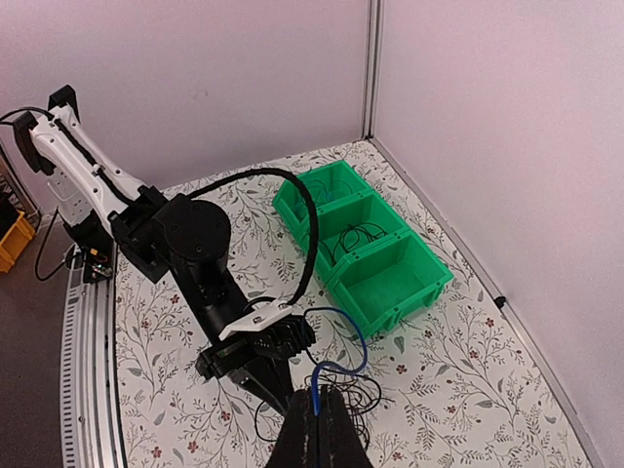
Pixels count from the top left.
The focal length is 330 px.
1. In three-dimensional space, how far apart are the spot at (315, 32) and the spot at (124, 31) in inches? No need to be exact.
18
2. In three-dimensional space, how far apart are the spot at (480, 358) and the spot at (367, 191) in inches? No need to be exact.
15
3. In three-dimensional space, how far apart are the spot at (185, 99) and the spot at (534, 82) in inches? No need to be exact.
29
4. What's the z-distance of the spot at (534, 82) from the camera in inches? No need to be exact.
15
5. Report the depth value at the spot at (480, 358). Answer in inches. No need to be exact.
19
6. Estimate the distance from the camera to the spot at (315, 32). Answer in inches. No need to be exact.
28
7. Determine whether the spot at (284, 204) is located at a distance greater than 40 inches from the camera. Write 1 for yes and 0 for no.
0
